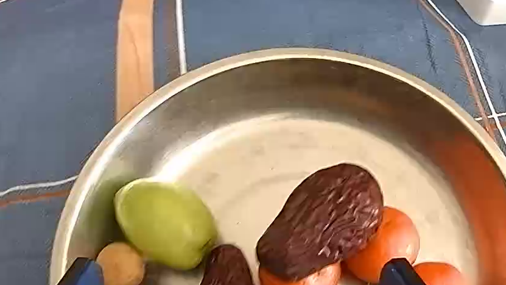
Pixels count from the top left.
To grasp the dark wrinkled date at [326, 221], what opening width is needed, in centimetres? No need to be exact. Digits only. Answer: 3
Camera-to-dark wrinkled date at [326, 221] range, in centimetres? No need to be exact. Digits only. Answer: 13
